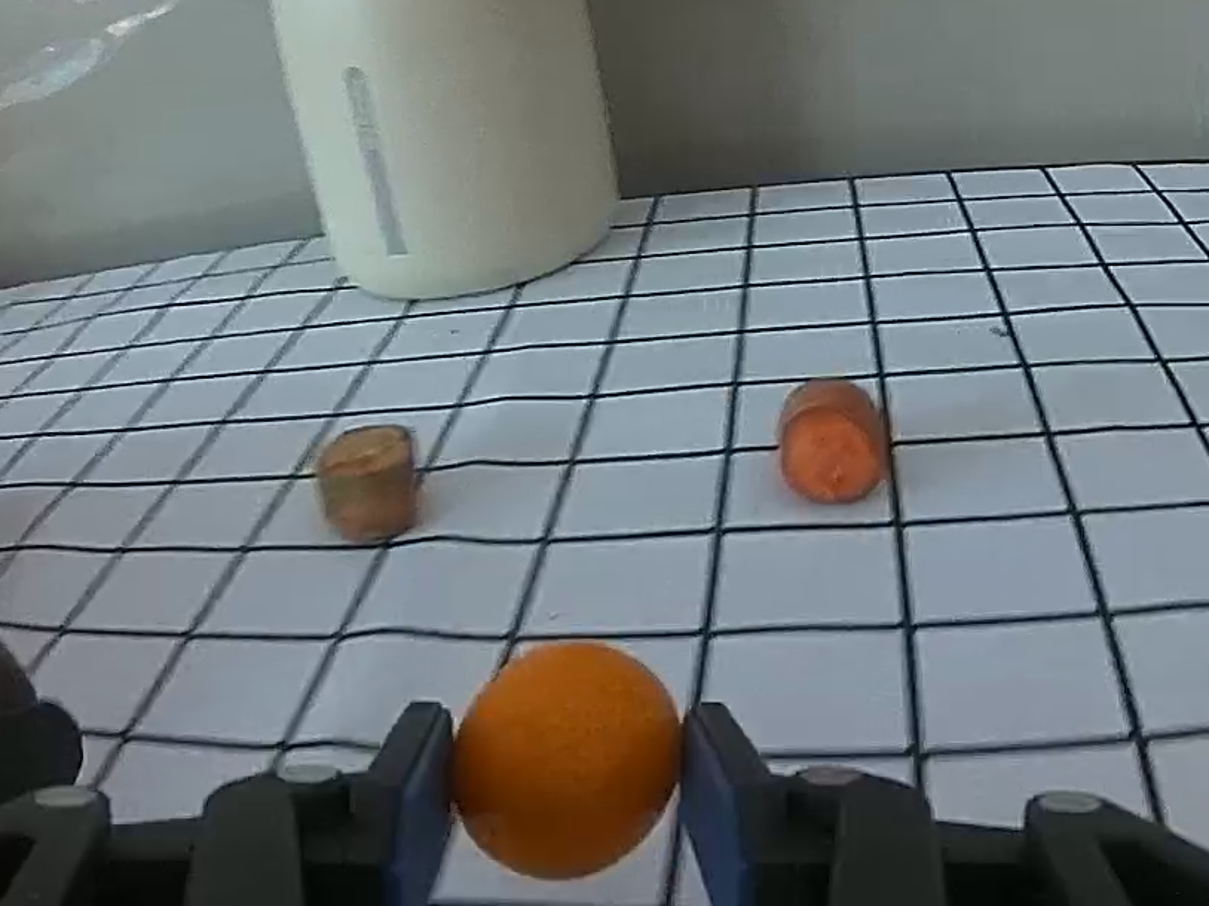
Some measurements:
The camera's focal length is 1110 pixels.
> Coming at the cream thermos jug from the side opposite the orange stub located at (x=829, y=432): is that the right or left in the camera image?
Left
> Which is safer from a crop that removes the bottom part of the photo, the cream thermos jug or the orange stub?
The cream thermos jug
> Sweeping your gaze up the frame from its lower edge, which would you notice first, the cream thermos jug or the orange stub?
The orange stub
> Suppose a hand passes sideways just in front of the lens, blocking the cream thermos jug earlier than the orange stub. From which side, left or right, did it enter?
Left
